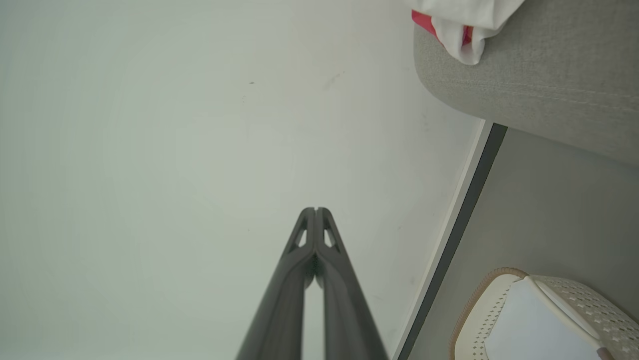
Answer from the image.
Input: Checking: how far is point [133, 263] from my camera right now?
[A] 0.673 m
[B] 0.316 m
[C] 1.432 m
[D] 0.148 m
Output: [A]
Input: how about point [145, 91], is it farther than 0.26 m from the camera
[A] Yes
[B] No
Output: [A]
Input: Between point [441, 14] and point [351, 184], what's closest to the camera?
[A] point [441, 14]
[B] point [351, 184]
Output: [A]
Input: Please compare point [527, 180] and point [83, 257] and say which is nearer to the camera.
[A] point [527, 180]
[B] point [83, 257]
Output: [A]
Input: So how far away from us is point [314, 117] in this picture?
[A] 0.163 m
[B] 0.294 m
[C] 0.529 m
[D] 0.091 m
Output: [C]
